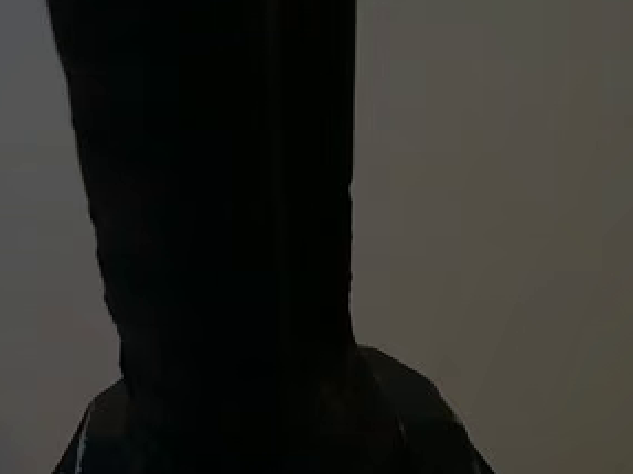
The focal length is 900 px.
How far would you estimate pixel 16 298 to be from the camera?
29.6cm

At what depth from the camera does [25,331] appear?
0.999 ft

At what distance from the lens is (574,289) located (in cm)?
35.7

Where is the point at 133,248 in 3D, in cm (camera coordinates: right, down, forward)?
(-1.2, 0.1, 5.9)

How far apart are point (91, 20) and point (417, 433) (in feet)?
0.154

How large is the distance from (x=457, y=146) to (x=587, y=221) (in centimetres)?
6.5

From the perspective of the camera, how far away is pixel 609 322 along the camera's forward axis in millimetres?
373

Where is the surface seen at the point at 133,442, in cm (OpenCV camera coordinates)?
(-1.5, 1.7, 7.2)

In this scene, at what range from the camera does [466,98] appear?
29.7cm

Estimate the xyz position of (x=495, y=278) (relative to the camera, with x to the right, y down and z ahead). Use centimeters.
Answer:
(6.4, 1.5, 34.4)

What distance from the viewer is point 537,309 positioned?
35.8 centimetres

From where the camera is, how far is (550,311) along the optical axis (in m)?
0.361

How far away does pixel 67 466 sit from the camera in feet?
0.254

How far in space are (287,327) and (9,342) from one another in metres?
0.267

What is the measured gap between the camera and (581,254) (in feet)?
1.141

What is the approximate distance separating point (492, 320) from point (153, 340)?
30.4 centimetres
